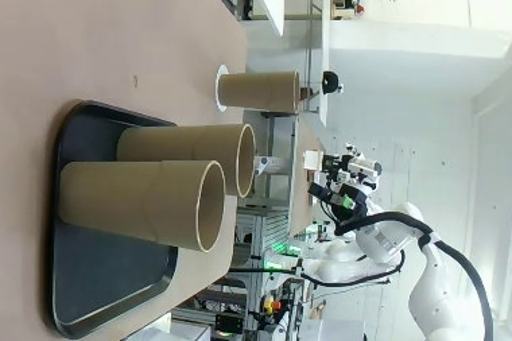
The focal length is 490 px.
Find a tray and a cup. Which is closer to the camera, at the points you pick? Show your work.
Tray: at (100, 275), depth ≈ 58.8 cm
Cup: at (169, 202), depth ≈ 42.7 cm
Comparison: 42.7 < 58.8
Answer: cup
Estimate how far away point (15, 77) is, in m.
0.412
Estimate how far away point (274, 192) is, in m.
3.236
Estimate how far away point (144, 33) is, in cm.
64.2
